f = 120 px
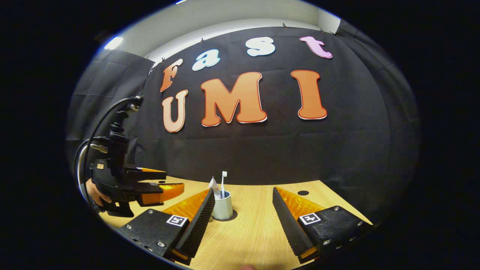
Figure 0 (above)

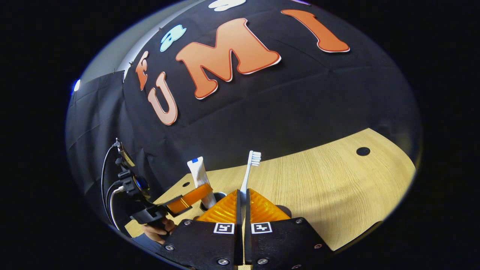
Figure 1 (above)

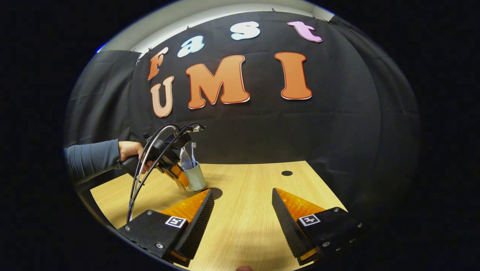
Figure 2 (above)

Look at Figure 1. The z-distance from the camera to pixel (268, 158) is fifty centimetres.
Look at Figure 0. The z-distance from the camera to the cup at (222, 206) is thirty centimetres.
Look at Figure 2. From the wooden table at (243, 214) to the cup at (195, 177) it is twenty-one centimetres.
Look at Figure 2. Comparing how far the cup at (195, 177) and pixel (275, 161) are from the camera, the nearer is the cup at (195, 177).
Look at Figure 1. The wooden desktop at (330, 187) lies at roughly twenty-one centimetres from the camera.
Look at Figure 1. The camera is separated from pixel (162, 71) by forty-three centimetres.
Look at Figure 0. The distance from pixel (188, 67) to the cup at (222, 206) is ninety-five centimetres.
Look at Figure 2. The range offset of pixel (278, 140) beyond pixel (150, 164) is thirty-two centimetres.
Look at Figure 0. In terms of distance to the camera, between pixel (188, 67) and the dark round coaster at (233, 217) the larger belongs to pixel (188, 67).
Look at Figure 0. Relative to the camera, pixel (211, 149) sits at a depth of sixty-five centimetres.
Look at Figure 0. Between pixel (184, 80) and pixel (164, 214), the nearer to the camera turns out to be pixel (164, 214).
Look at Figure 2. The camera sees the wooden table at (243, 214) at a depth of twenty-seven centimetres.
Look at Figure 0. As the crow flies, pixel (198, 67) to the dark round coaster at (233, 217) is ninety-four centimetres.
